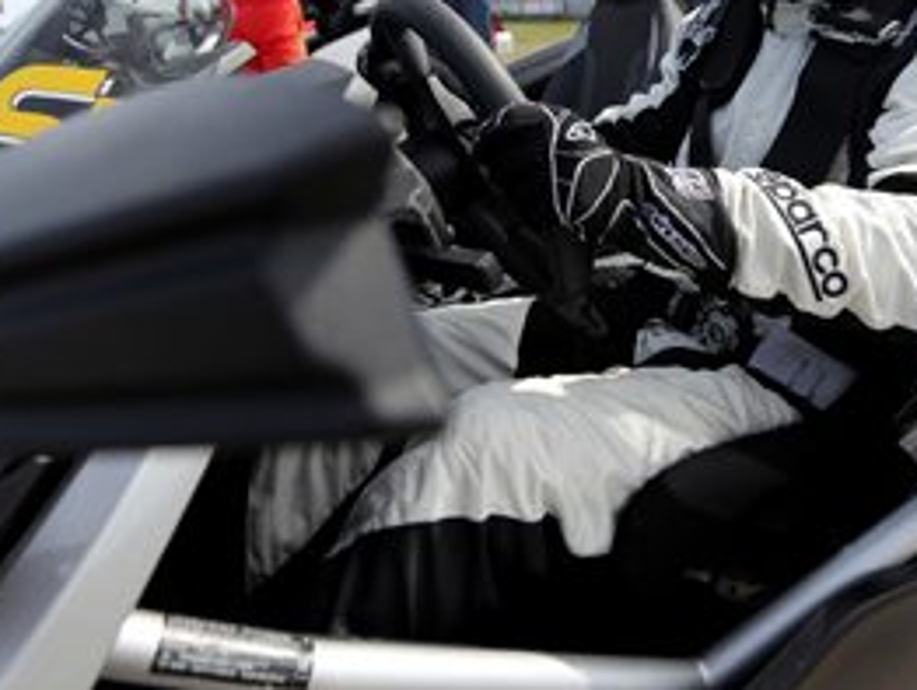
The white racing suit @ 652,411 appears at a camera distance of 37.4 in.
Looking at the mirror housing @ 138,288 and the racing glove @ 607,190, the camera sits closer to the mirror housing.
